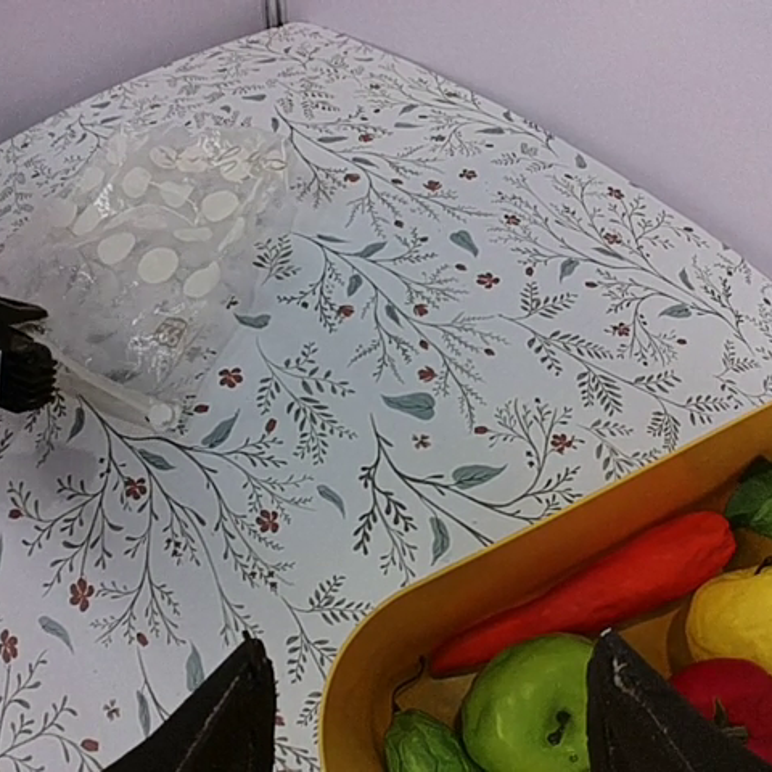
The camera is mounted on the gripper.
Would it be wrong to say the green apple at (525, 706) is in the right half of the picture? no
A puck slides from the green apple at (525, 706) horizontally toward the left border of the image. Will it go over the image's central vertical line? yes
